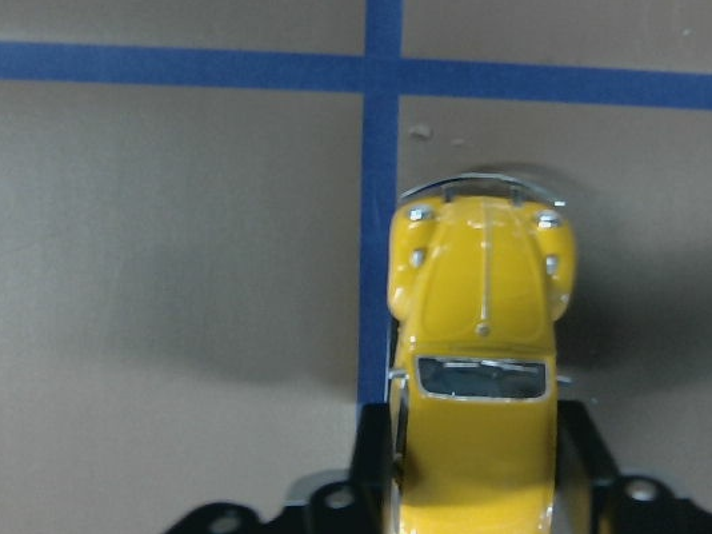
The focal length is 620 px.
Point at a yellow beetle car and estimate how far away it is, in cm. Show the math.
Position in the image: (482, 246)
Edges: (394, 356), (555, 356)
Apparent size = 555 − 394 = 161 px
Actual size ≈ 3.9 cm
Depth = focal length × actual size / apparent size = 620 × 3.9 / 161 = 15.0 cm
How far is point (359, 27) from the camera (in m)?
0.171
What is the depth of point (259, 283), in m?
0.178
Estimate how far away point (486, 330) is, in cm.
14.7
